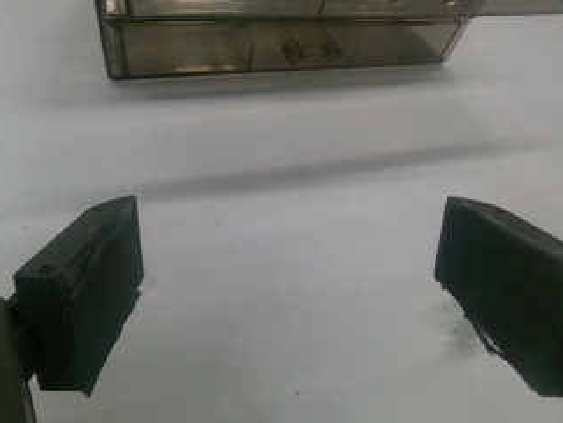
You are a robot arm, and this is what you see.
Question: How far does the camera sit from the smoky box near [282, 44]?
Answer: 0.228 m

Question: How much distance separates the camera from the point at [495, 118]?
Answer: 0.261 m

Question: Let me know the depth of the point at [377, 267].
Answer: 0.169 m

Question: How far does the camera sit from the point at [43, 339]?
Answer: 0.064 m

